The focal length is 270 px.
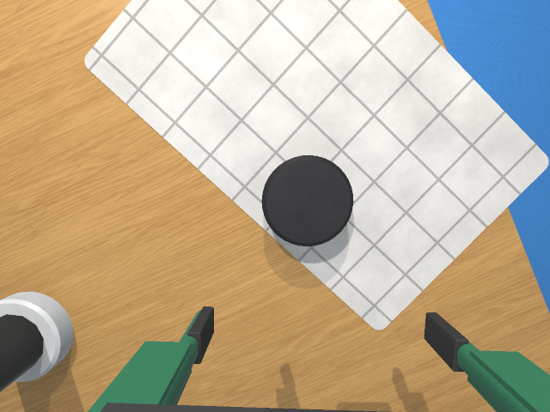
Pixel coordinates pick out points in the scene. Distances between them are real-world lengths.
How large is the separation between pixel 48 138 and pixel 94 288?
0.162 meters

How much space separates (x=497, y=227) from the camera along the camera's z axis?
11.19 inches

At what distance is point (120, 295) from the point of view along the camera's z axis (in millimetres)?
288

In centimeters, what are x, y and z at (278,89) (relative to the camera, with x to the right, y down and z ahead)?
(0.3, -11.6, 26.8)

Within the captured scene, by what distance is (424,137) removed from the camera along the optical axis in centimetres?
27.4

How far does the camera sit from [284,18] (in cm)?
26.1

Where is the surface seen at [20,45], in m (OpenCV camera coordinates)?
(-0.250, -0.158, 0.263)

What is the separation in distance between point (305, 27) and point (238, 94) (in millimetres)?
92

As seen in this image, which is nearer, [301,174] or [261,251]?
[301,174]

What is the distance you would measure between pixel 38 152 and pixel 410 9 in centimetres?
39.9

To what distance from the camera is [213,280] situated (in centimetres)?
28.7

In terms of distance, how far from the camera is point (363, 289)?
11.37 inches

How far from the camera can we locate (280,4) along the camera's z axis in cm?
26.0

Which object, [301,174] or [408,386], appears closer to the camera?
[301,174]

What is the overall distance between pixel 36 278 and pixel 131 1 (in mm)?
300

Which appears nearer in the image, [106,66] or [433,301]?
[106,66]

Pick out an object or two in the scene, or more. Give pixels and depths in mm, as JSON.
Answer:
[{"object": "can", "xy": [307, 200], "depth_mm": 244}]

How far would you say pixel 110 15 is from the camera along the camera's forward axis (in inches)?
10.26
